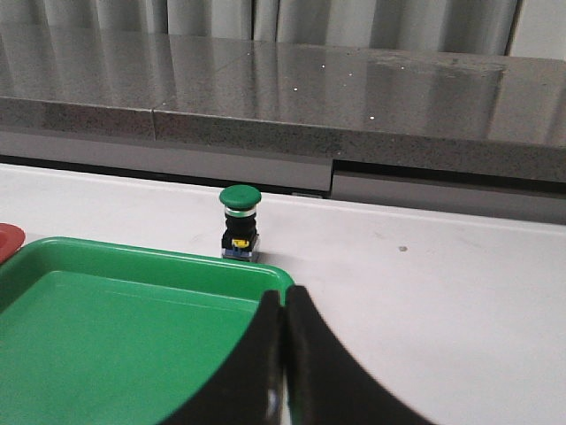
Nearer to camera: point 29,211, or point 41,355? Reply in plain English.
Point 41,355 is in front.

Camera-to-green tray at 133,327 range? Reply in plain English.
The camera is 13.8 in from the green tray at 133,327.

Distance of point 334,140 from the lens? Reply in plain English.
Around 20.0 in.

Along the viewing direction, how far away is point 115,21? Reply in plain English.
Somewhere near 43.8 in.

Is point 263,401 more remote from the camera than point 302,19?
no

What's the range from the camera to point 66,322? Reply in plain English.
Around 13.8 in.

